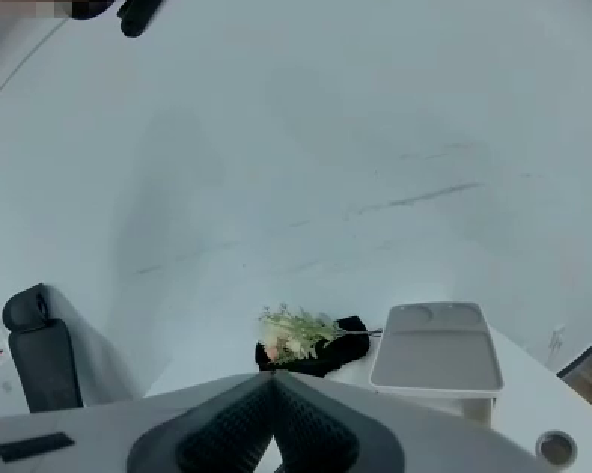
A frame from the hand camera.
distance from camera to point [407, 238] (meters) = 0.579
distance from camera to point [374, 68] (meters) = 0.523
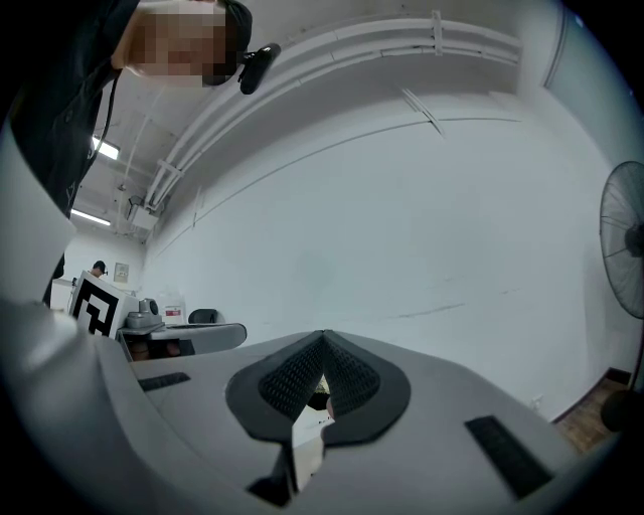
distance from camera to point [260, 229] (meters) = 1.014
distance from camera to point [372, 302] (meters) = 0.648
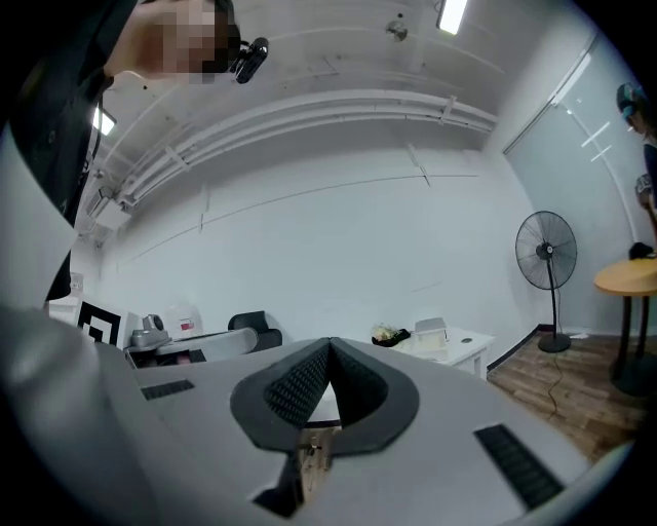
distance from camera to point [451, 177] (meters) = 1.410
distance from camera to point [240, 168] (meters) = 1.595
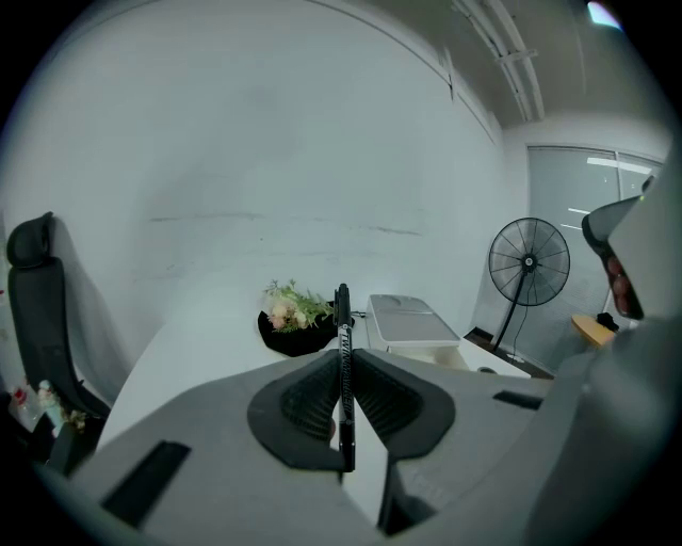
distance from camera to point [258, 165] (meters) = 0.365
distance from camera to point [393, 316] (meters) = 0.411
